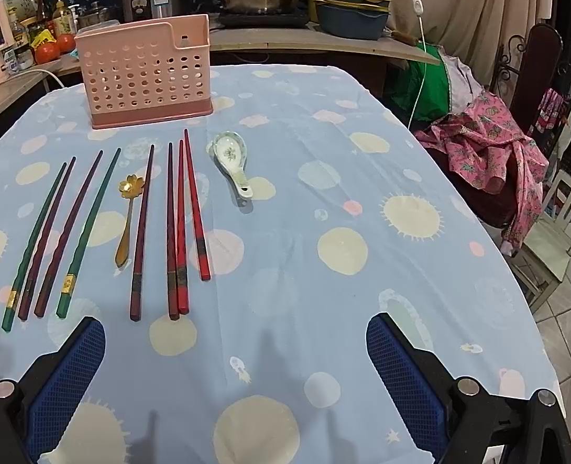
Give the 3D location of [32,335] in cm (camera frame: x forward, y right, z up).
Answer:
(18.5, -19.2, -8.3)

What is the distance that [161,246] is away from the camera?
0.860 feet

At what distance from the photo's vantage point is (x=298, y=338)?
216 millimetres

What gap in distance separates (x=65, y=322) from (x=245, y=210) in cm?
18.6

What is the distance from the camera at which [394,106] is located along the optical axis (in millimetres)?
998

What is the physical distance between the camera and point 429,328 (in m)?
0.227

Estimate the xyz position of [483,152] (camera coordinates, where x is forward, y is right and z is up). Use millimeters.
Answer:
(905, 664, 255)

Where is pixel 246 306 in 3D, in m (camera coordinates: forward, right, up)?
(0.230, -0.027, -0.054)

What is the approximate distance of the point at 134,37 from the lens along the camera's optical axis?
0.330 meters

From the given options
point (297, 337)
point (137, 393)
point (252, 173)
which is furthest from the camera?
point (252, 173)

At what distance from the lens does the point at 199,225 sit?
0.278 meters

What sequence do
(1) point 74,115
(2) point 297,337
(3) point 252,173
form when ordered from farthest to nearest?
(1) point 74,115 → (3) point 252,173 → (2) point 297,337

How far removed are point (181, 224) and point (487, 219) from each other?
3.034 ft

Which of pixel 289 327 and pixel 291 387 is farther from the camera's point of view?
pixel 289 327

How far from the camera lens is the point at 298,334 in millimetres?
218

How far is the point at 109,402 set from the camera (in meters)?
0.165

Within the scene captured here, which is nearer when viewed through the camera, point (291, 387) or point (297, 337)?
point (291, 387)

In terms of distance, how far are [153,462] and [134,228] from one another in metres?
0.203

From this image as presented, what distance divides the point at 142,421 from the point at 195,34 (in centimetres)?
48.0

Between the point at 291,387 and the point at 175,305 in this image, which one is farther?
the point at 175,305

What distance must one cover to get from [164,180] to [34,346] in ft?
0.699

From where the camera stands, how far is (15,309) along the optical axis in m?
0.197

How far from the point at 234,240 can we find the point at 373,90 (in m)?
0.883
